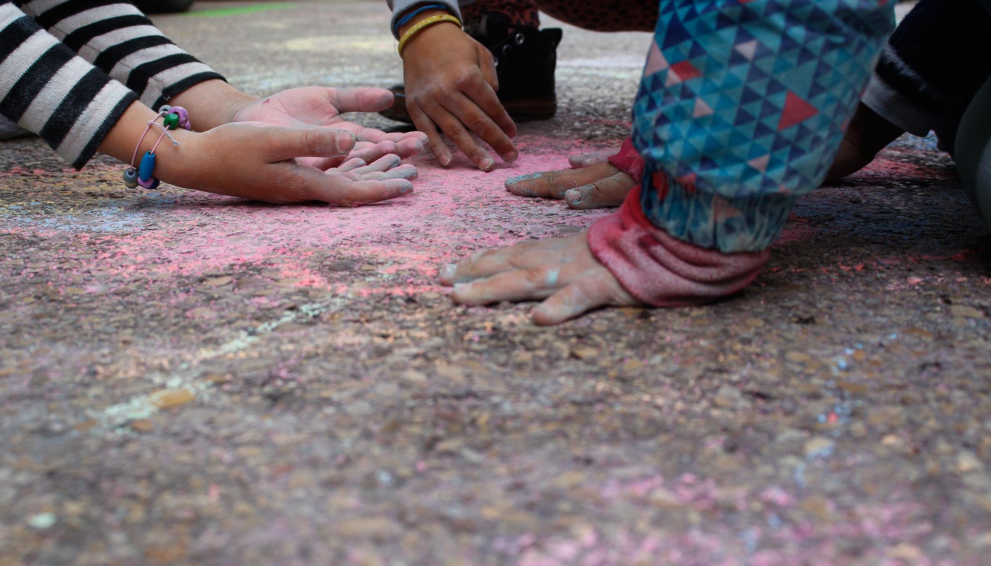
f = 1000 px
the depth at the yellow wristband at (425,25)? [centimeters] About 70.4 cm.
farther from camera: the beaded bracelet at (148,157) or point (514,383)? The beaded bracelet at (148,157) is further away.
what depth is point (901,357) at
[centimeters] Roughly 45.0 cm.
